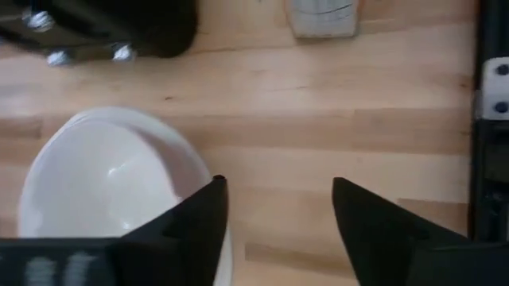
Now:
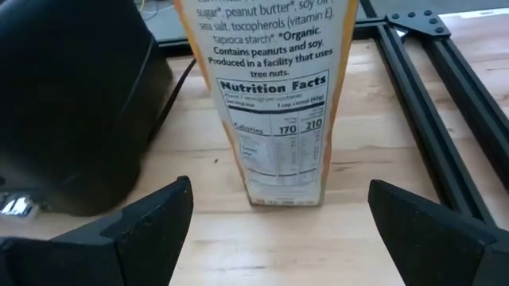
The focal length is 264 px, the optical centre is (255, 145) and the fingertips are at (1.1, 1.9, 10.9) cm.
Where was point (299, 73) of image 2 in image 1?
out of view
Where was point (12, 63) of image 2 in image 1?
out of view
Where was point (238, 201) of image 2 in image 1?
[284, 36]
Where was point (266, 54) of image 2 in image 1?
out of view
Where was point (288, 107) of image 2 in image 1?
out of view
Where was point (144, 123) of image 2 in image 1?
out of view
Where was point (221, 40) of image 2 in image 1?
out of view
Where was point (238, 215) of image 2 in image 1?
[284, 49]
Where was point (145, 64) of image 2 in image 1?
out of view
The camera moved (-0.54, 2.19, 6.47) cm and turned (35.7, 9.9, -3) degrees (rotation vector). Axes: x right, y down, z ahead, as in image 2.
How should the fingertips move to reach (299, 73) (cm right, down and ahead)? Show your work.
Same point in image 1: out of view, so can't triangulate
Depth: about 14.0 cm
Right of the camera = (x - centre x) * depth / focal length = (299 - 255) * 14.0 / 264 = 2.3 cm
Down from the camera = (y - centre y) * depth / focal length = (73 - 145) * 14.0 / 264 = -3.8 cm
From the fingertips = (right, down, depth) - fingertips = (2.3, -3.8, 14.0) - (1.1, 1.9, 10.9) = (1.2, -5.7, 3.1) cm
Is that point where the fingertips would close? no
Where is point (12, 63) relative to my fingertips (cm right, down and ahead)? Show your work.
Same point in image 1: out of view, so can't triangulate
Depth: about 16.4 cm
Right of the camera: about -15.3 cm
Down from the camera: about -5.2 cm
From the fingertips = (right, down, depth) - fingertips = (-15.3, -5.2, 16.4) - (1.1, 1.9, 10.9) = (-16.4, -7.1, 5.5) cm
Is that point where the fingertips would close? no
